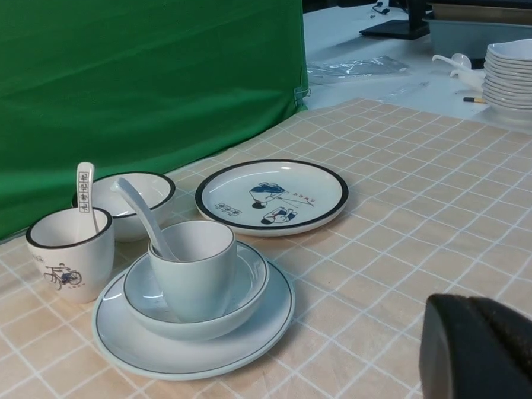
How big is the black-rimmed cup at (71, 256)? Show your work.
Physical size ≈ 9.2 cm
Opposite edges: (67, 208), (76, 302)
Apparent size = √((76 − 67)² + (302 − 208)²) = 94 px
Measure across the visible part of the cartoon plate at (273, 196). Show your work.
Physical size ≈ 18.4 cm
Opposite edges: (196, 198), (347, 198)
Apparent size = 347 − 196 = 151 px
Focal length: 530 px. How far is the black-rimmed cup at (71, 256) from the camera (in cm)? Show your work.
Depth = focal length × physical size / apparent size = 530 × 9.2 / 94 = 51.9 cm
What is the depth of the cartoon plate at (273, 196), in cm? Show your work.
Depth = focal length × physical size / apparent size = 530 × 18.4 / 151 = 64.6 cm
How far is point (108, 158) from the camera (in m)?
0.716
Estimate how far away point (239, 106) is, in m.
0.857
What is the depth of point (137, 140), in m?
0.742
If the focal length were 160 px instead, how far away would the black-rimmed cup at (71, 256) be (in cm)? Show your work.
Depth = focal length × physical size / apparent size = 160 × 9.2 / 94 = 15.7 cm
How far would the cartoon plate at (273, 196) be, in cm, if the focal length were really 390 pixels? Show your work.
Depth = focal length × physical size / apparent size = 390 × 18.4 / 151 = 47.5 cm
